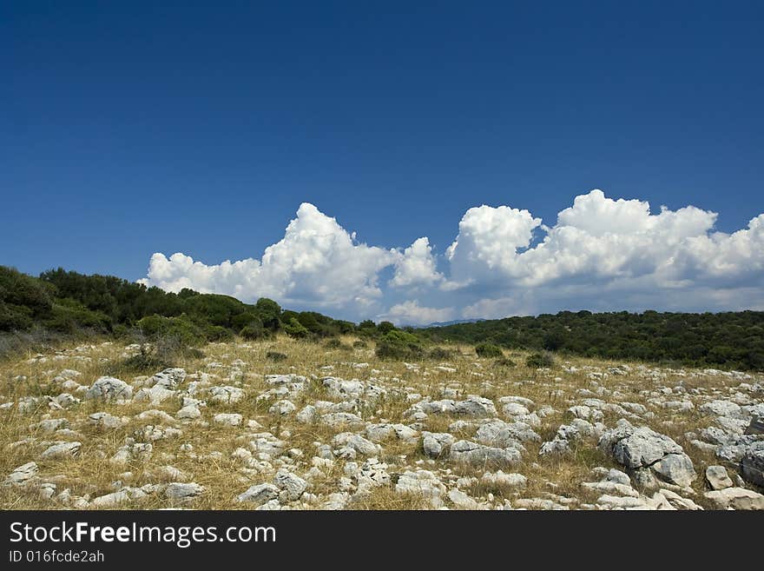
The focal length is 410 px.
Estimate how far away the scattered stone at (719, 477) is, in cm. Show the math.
Opposite edges: (705, 478), (731, 478)
True size: about 30.6 cm
Apparent size = 731 - 705 = 26 px
Distance from the camera = focal length * true size / apparent size = 410 * 30.6 / 26 = 482.5 cm
